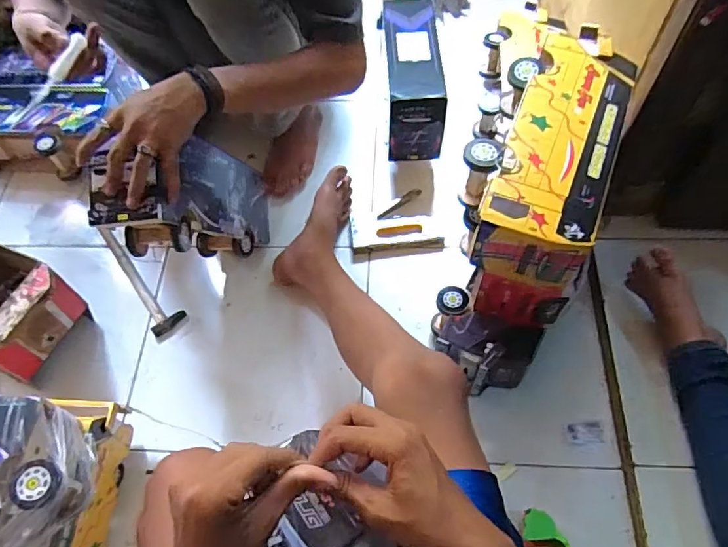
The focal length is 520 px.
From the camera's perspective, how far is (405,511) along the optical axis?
1.154 feet

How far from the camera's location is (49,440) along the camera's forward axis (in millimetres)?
573

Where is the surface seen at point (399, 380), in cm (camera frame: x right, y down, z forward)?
(3.9, 12.0, 56.7)

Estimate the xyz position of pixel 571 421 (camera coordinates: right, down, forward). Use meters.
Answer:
(0.321, 0.231, 0.787)

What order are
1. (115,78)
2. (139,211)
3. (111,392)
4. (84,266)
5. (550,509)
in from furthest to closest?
(115,78)
(84,266)
(111,392)
(550,509)
(139,211)

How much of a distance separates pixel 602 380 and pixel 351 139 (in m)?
0.686

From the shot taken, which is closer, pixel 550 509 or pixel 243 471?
pixel 243 471

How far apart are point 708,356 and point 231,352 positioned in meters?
0.737

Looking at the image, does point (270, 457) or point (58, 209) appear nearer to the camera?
point (270, 457)

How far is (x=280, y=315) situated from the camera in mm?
928

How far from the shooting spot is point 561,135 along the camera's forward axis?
2.216 feet

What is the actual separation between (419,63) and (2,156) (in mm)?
880

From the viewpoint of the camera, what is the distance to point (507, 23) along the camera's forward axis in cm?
113.9

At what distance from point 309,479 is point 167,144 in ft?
1.525

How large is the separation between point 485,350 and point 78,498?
563 millimetres

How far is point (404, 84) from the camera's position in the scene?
0.952m

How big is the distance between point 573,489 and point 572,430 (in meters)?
0.087

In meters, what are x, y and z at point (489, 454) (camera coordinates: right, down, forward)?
(0.189, 0.276, 0.762)

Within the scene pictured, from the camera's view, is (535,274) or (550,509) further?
(550,509)

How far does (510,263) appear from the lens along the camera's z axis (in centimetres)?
66.1

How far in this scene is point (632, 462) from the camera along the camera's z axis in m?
0.735

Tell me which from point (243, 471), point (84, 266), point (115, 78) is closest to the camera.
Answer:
point (243, 471)

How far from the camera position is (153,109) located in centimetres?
62.5
